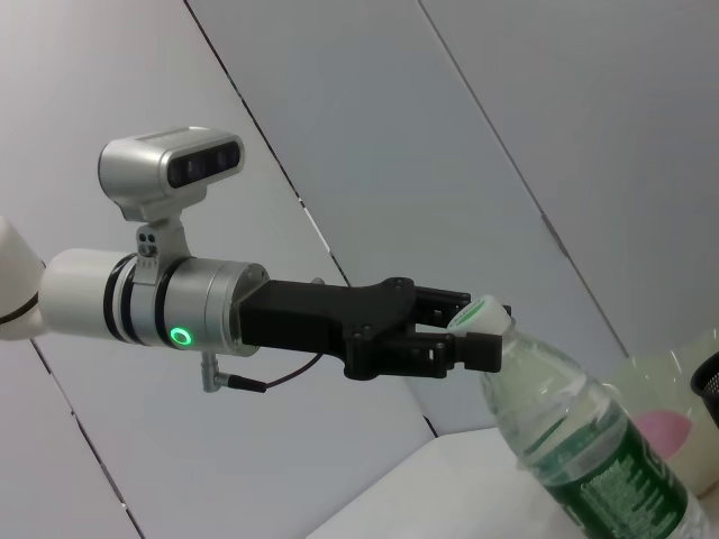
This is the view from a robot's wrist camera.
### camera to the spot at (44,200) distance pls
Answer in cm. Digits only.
84.3

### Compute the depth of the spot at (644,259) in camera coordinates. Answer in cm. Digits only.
58.8

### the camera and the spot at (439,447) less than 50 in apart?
Yes.

